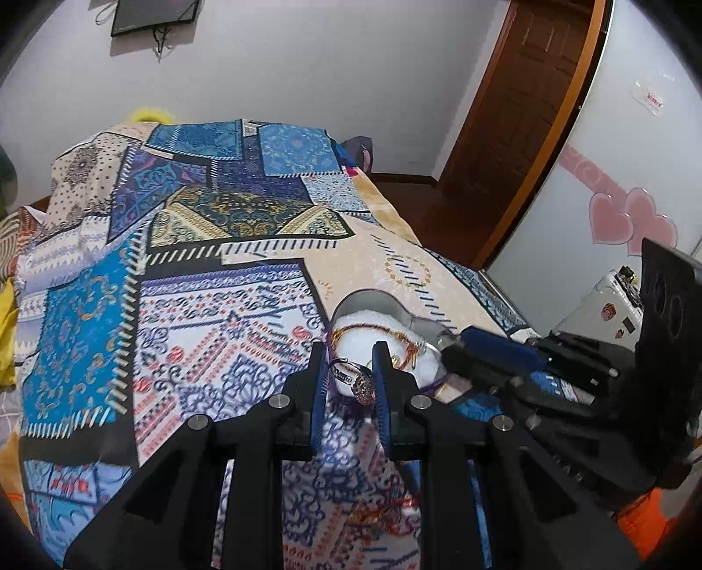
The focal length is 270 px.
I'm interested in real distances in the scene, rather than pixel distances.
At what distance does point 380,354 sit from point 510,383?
6.9cm

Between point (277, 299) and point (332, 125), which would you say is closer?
point (277, 299)

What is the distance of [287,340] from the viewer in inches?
8.45

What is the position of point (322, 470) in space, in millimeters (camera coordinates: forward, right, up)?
(143, -19, -121)

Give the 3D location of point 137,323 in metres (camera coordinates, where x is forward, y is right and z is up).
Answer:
(0.176, -0.183, -0.035)

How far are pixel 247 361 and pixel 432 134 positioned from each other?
82.99 inches

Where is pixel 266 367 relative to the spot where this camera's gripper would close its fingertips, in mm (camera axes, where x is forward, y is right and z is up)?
(61, -64, -30)

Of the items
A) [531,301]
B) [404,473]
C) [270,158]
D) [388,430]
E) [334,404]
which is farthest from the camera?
[531,301]

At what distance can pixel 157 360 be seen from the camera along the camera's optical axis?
162 mm

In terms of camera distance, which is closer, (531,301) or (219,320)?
(219,320)

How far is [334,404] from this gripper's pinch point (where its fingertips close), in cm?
7.3

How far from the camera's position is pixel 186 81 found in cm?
79.4

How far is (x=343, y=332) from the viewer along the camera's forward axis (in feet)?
0.671

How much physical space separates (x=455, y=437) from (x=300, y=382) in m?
0.056

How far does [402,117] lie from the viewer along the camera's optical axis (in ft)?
5.093

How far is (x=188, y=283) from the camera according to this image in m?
0.219

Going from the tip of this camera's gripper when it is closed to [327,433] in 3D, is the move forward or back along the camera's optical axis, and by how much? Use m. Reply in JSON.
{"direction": "forward", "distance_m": 0.032}

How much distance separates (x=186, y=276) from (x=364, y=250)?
19.5 centimetres

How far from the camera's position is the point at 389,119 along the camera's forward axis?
153.0 centimetres

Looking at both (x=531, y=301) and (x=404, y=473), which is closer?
(x=404, y=473)

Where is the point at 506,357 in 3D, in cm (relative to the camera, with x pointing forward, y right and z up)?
(14.1, 9.4, -4.6)

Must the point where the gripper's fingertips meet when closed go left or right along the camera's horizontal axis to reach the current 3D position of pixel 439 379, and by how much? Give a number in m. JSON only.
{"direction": "right", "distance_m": 0.060}

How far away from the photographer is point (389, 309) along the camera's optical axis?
22.2 centimetres

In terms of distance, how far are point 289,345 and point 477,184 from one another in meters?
1.991

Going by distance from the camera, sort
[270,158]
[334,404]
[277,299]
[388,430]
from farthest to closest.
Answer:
[270,158] → [277,299] → [334,404] → [388,430]

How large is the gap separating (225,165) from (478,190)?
178.7 centimetres

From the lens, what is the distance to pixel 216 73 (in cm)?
84.6
